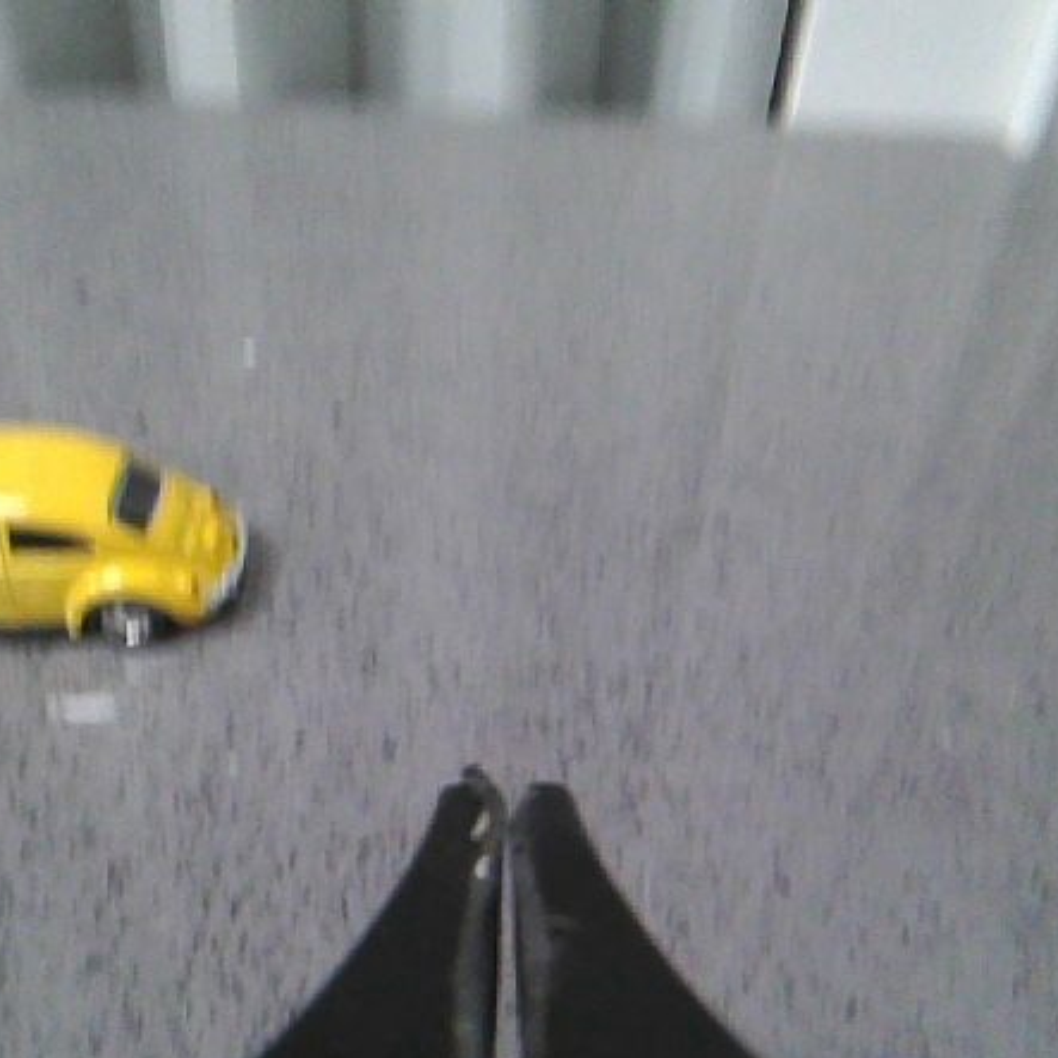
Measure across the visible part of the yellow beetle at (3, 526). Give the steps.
Actual size ≈ 5.0 cm
Edge pixels: (3, 625), (4, 422)
Apparent size = √((4 − 3)² + (625 − 422)²) = 203 px
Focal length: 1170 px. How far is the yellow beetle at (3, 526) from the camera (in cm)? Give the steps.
Distance from the camera = focal length × actual size / apparent size = 1170 × 5.0 / 203 = 28.8 cm
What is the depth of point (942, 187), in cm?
54.1
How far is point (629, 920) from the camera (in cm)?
8.7
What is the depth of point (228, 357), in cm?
39.2
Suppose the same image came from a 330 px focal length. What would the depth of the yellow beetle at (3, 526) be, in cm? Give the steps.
Distance from the camera = focal length × actual size / apparent size = 330 × 5.0 / 203 = 8.1 cm
